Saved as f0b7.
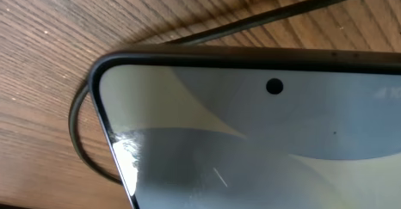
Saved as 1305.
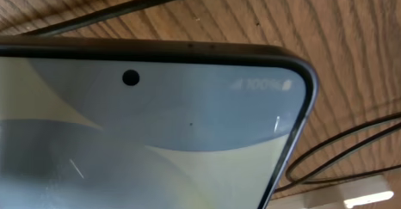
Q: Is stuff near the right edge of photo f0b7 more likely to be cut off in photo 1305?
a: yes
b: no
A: b
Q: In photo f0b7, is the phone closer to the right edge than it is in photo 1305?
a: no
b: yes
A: b
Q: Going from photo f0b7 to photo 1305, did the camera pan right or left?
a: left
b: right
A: b
